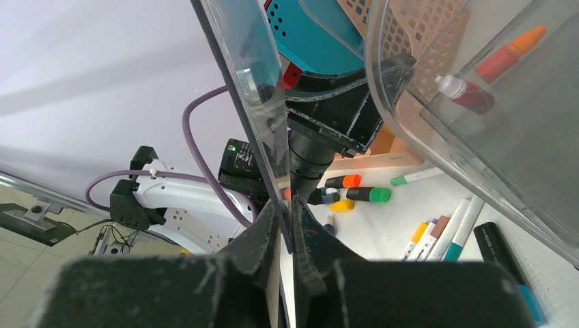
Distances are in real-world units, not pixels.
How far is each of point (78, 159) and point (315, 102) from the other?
830mm

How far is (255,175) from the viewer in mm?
347

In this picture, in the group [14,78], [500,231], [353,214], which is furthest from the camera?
[14,78]

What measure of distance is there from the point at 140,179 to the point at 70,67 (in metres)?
0.512

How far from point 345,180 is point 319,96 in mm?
341

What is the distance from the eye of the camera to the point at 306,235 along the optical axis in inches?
3.62

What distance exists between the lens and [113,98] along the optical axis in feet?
2.530

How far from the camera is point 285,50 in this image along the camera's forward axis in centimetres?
46.8

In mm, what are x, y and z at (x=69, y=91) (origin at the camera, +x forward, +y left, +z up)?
(744, 560, 190)

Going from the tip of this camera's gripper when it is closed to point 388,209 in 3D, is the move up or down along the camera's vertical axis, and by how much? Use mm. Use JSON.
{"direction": "down", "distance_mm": 52}

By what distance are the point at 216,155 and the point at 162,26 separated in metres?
0.376

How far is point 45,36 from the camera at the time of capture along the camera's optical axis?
68.0 centimetres

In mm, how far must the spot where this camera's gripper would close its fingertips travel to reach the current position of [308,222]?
47

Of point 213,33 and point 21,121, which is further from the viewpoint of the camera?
point 21,121

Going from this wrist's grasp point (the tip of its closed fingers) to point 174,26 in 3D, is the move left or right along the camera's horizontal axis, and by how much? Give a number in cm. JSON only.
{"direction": "left", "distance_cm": 28.4}

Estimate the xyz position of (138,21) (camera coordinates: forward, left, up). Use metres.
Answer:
(0.704, 0.363, 0.349)

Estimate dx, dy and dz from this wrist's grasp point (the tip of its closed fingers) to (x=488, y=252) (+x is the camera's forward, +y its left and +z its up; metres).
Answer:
(0.163, -0.214, -0.074)

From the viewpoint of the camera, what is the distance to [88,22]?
68.4 cm

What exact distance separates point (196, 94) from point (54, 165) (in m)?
0.451

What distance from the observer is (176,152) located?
34.52 inches

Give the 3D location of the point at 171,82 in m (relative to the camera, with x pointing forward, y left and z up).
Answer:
(0.783, 0.315, 0.225)

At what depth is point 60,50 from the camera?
27.49 inches

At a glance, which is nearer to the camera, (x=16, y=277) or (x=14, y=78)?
(x=14, y=78)

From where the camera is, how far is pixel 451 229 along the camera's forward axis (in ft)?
1.196

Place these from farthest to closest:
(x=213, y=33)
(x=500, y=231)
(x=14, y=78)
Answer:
1. (x=14, y=78)
2. (x=500, y=231)
3. (x=213, y=33)

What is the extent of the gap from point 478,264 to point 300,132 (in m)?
0.273
